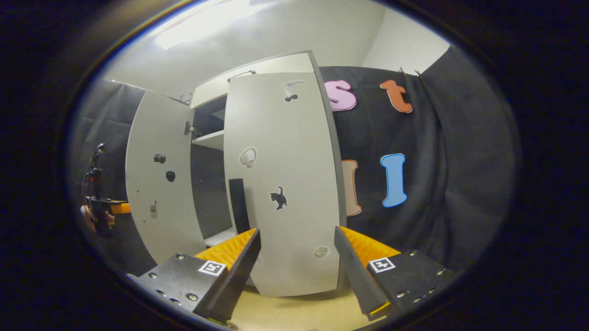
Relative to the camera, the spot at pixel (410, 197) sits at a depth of 628 mm.
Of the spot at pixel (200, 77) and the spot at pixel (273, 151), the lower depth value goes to the spot at pixel (273, 151).
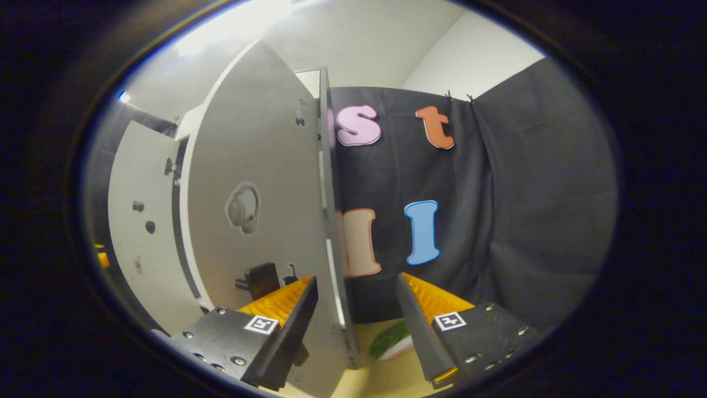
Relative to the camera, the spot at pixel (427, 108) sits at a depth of 730 mm.
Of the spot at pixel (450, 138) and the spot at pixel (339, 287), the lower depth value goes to the spot at pixel (339, 287).
